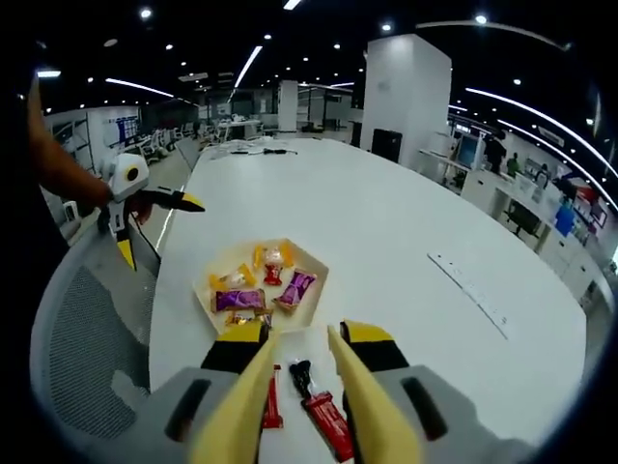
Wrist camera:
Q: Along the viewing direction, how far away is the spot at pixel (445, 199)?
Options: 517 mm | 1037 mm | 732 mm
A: 732 mm
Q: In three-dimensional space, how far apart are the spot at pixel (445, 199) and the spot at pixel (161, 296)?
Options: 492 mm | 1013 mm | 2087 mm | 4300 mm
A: 1013 mm
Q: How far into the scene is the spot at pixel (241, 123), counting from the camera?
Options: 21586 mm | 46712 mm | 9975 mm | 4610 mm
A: 4610 mm
